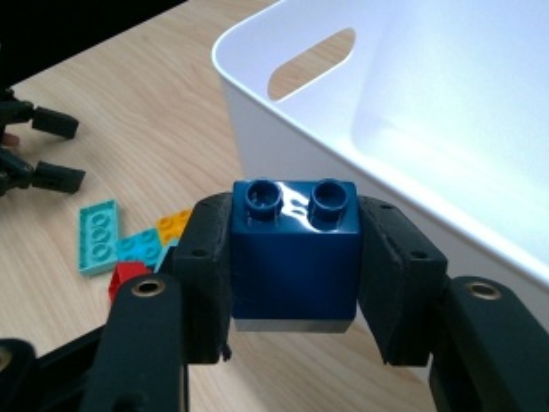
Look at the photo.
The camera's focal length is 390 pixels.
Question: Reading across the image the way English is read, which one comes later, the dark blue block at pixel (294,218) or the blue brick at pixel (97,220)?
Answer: the dark blue block

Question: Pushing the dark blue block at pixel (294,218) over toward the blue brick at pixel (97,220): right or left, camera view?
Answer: left

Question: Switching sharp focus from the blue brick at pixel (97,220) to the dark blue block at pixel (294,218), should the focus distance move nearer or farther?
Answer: nearer

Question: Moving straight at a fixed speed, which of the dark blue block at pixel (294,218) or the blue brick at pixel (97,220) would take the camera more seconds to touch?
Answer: the blue brick

